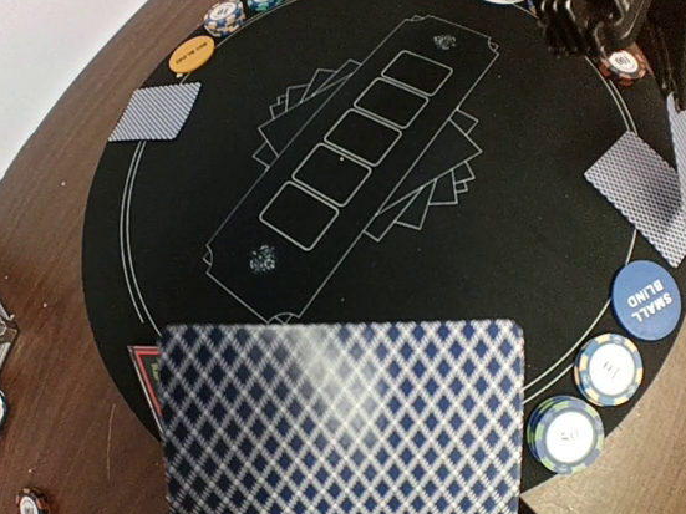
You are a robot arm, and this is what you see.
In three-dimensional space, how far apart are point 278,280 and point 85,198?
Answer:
217 mm
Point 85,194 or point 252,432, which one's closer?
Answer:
point 252,432
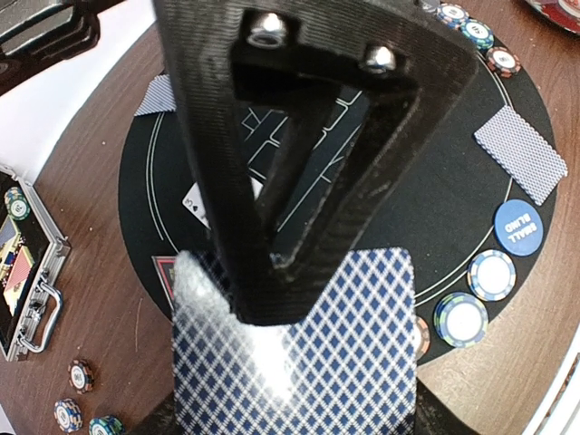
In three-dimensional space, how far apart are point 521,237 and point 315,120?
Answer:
207 mm
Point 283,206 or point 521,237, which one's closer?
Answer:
point 283,206
